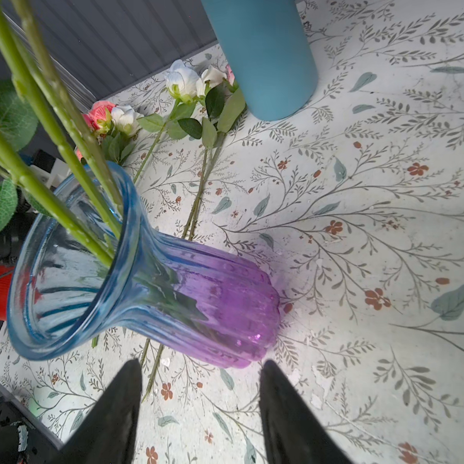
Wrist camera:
Operator: Seen from the camera, to align the gripper with the teal cylinder vase, should I move the teal cylinder vase left or right? Return JSON.
Robot: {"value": "left"}
Operator: If the wrist camera were remounted upside down, on which side of the gripper would the teal cylinder vase show up in its photos, right or left? Return JSON.
Robot: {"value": "left"}
